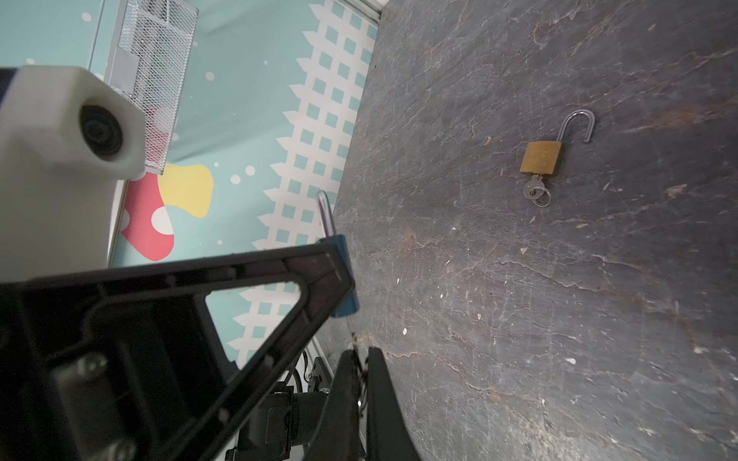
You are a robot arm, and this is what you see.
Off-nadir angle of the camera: 61 degrees
